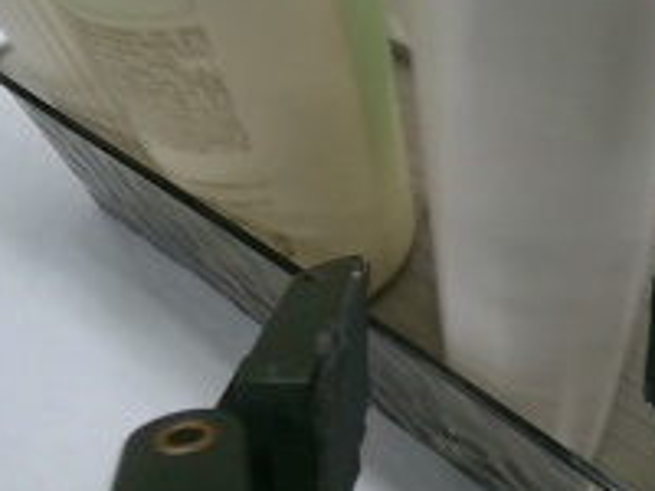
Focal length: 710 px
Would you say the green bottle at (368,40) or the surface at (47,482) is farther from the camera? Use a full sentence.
Comparing how far the green bottle at (368,40) and the surface at (47,482) are from the camera, the farther is the surface at (47,482).
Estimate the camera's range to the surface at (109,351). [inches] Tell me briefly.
The depth of the surface at (109,351) is 11.0 in.
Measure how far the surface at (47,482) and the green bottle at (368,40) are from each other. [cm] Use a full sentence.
Taking depth into account, the surface at (47,482) and the green bottle at (368,40) are 18.2 cm apart.
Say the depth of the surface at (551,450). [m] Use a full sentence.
From where the picture was taken, the surface at (551,450) is about 0.148 m away.
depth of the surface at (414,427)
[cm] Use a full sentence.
The surface at (414,427) has a depth from the camera of 22.4 cm.
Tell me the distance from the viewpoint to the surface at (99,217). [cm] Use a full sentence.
The camera is separated from the surface at (99,217) by 32.1 cm.
